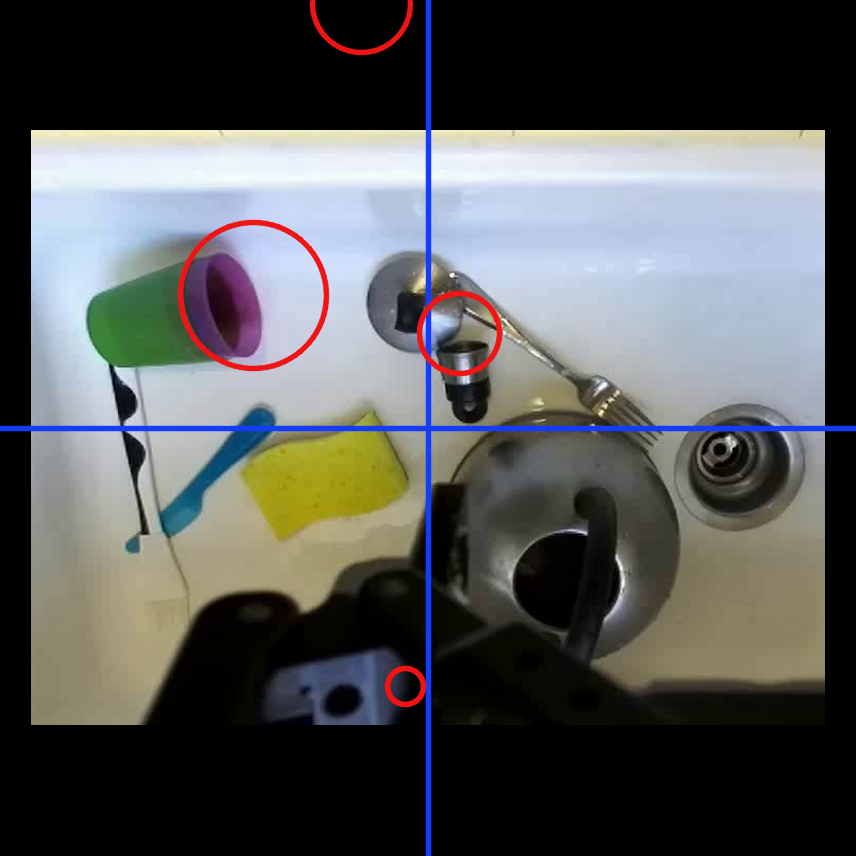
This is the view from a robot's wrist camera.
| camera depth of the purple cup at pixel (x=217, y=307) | 55.4 cm. |
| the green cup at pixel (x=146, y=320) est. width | 6.7 cm. |
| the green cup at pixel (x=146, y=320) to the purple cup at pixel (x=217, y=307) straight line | 4.9 cm. |
